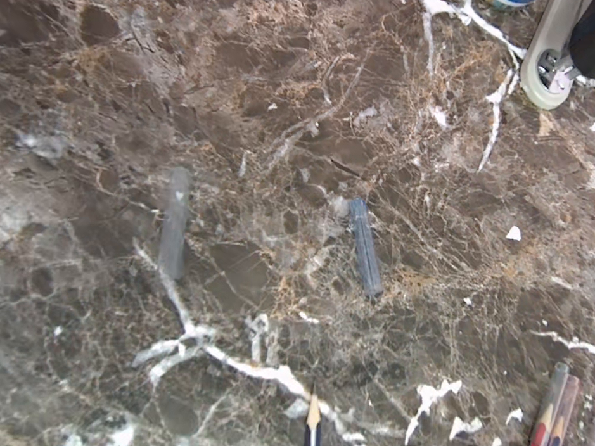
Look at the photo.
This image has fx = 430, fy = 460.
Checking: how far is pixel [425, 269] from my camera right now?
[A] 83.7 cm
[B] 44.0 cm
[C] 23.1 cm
[C]
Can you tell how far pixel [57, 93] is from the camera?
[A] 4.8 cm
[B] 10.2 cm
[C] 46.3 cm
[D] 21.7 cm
[D]
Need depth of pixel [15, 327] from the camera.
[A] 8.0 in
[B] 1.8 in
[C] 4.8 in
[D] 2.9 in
[A]
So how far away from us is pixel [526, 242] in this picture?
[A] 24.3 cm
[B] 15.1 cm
[A]
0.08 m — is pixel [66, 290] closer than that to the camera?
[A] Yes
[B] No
[B]
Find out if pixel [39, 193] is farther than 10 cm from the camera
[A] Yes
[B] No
[A]
